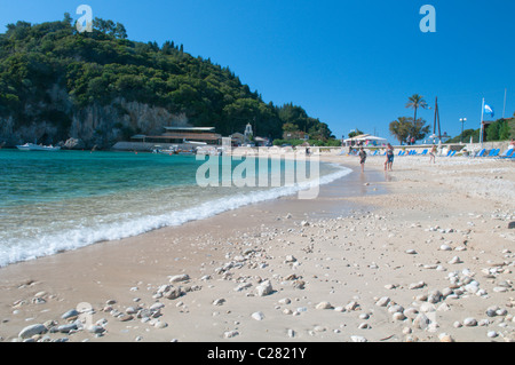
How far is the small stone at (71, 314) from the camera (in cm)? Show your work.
Edge pixels: (61, 317), (78, 311)
Physical span ≈ 17.3 cm
Span in the image = √((78 - 61)² + (317 - 311)²) = 18 px
Focal length ≈ 300 px
Distance = focal length × physical span / span in the image = 300 × 17.3 / 18 = 288.3 cm
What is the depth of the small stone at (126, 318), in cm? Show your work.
Edge pixels: (118, 319), (133, 316)
Physical span ≈ 14.4 cm
Span in the image = √((133 - 118)² + (319 - 316)²) = 15 px
Distance = focal length × physical span / span in the image = 300 × 14.4 / 15 = 288.0 cm
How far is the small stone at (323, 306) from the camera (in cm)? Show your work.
Edge pixels: (315, 307), (333, 307)
Physical span ≈ 18.1 cm
Span in the image = 333 - 315 = 18 px
Distance = focal length × physical span / span in the image = 300 × 18.1 / 18 = 301.7 cm
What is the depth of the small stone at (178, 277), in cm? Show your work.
Edge pixels: (169, 280), (189, 276)
Physical span ≈ 26.6 cm
Span in the image = √((189 - 169)² + (280 - 276)²) = 20 px
Distance = focal length × physical span / span in the image = 300 × 26.6 / 20 = 399.0 cm
